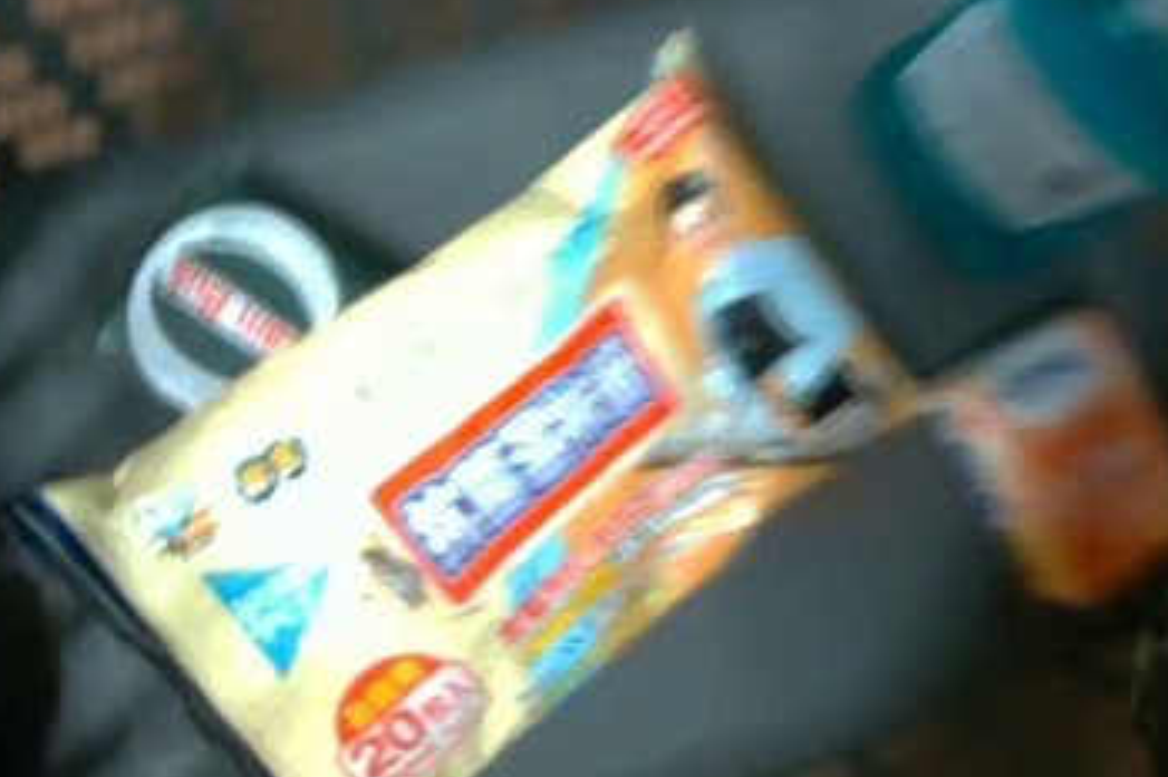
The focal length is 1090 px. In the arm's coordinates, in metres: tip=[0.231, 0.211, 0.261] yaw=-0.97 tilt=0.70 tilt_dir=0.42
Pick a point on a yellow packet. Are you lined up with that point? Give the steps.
Yellow packet: at (527, 457)
Where the gripper would land, going straight down: (486, 551)
Error right in the image ≈ 0.010 m
Error up in the image ≈ 0.025 m
Image right, in the arm's axes = (cos(yaw), sin(yaw)) = (cos(-0.97), sin(-0.97)) = (0.565, -0.825)
Image up, in the arm's axes = (-sin(yaw), cos(yaw)) = (0.825, 0.565)
Move = error right * image right + error up * image up = 0.010 * (0.565, -0.825) + 0.025 * (0.825, 0.565) = (0.026, 0.006) m
New position = tip + move = (0.231, 0.211) + (0.026, 0.006) = (0.257, 0.217) m
Distance to move = sqrt(0.026^2 + 0.006^2) = 0.027 m
Lined up (within 0.02 m)? 0.027 >= 0.02, so no
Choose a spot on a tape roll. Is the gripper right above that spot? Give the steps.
Tape roll: at (239, 289)
Where the gripper would land, going straight down: (486, 551)
Error right in the image ≈ -0.070 m
Error up in the image ≈ 0.070 m
Image right, in the arm's axes = (cos(yaw), sin(yaw)) = (cos(-0.97), sin(-0.97)) = (0.565, -0.825)
Image up, in the arm's axes = (-sin(yaw), cos(yaw)) = (0.825, 0.565)
Move = error right * image right + error up * image up = -0.070 * (0.565, -0.825) + 0.070 * (0.825, 0.565) = (0.018, 0.097) m
New position = tip + move = (0.231, 0.211) + (0.018, 0.097) = (0.249, 0.308) m
Distance to move = sqrt(0.018^2 + 0.097^2) = 0.099 m
Lined up (within 0.02 m)? 0.099 >= 0.02, so no
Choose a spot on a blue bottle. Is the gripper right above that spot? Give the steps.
Blue bottle: at (1132, 35)
Where the gripper would land, going straight down: (486, 551)
Error right in the image ≈ 0.129 m
Error up in the image ≈ 0.110 m
Image right, in the arm's axes = (cos(yaw), sin(yaw)) = (cos(-0.97), sin(-0.97)) = (0.565, -0.825)
Image up, in the arm's axes = (-sin(yaw), cos(yaw)) = (0.825, 0.565)
Move = error right * image right + error up * image up = 0.129 * (0.565, -0.825) + 0.110 * (0.825, 0.565) = (0.164, -0.044) m
New position = tip + move = (0.231, 0.211) + (0.164, -0.044) = (0.395, 0.167) m
Distance to move = sqrt(0.164^2 + (-0.044)^2) = 0.170 m
Lined up (within 0.02 m)? 0.170 >= 0.02, so no
